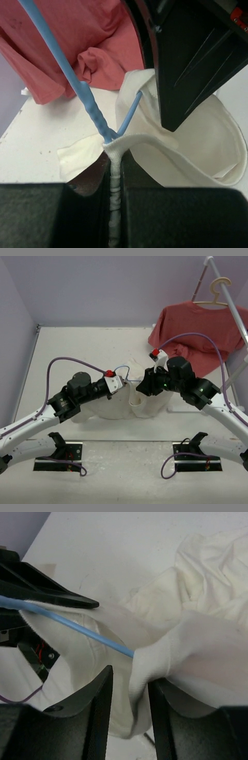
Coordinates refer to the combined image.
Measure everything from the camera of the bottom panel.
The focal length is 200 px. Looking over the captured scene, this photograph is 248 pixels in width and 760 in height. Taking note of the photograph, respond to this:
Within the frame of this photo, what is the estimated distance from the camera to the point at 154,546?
17.06 inches

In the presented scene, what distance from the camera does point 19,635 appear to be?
0.493m

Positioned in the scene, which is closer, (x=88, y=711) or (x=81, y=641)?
(x=88, y=711)

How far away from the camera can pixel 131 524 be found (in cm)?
47.0

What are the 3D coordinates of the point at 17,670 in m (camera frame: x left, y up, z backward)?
(0.298, -0.095, -0.578)

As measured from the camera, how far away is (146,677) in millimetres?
113

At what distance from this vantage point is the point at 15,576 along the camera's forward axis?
0.490 ft

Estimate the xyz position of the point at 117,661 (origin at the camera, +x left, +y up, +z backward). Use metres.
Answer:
(0.005, -0.020, -0.161)

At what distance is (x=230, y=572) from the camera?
1.137ft

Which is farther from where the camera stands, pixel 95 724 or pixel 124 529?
pixel 124 529

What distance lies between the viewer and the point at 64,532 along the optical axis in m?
0.574

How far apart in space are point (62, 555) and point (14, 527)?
200 millimetres

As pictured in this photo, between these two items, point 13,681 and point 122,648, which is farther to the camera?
point 13,681

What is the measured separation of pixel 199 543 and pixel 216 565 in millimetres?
64

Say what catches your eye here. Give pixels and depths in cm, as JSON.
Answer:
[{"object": "t-shirt", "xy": [221, 589], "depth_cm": 32.8}]

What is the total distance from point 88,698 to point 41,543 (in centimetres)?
64.7

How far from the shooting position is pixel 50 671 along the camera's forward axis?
513 mm

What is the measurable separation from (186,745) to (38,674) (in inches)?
21.48
